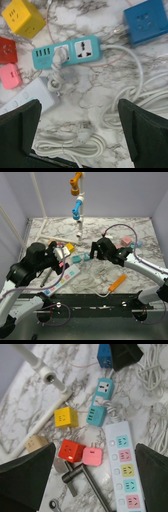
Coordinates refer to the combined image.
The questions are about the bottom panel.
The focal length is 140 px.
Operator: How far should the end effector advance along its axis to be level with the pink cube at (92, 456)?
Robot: Around 13.5 centimetres
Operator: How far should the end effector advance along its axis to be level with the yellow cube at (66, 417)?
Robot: Around 23.2 centimetres
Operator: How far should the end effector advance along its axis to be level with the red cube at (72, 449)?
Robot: Around 14.0 centimetres
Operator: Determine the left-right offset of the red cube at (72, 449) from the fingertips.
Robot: 8.3 centimetres left
